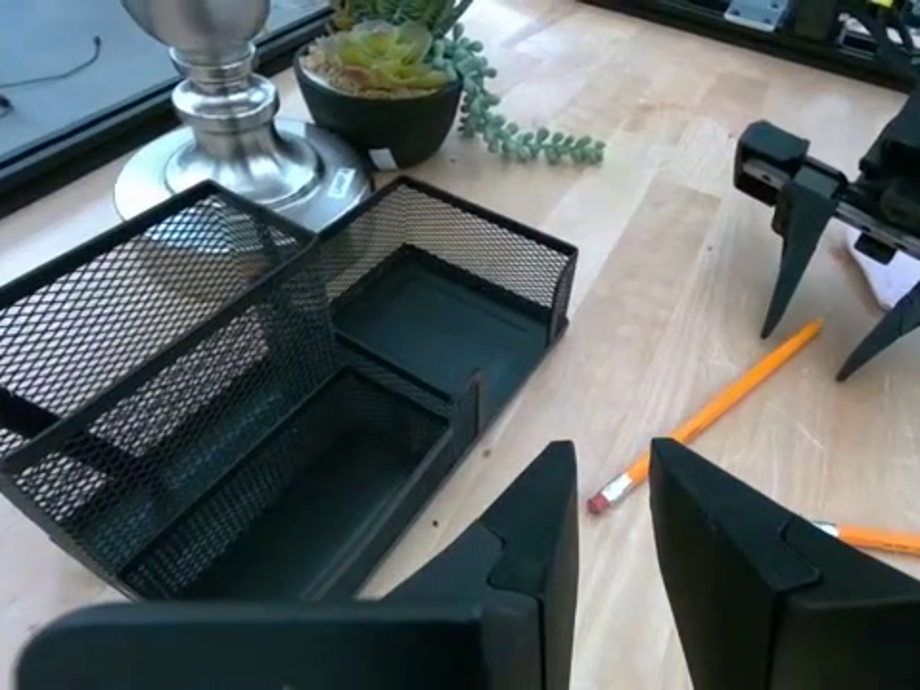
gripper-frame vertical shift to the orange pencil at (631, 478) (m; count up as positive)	-0.085
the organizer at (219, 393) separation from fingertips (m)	0.149
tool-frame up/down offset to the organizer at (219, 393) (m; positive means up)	-0.026
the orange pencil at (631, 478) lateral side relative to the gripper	right
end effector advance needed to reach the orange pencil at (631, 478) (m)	0.133
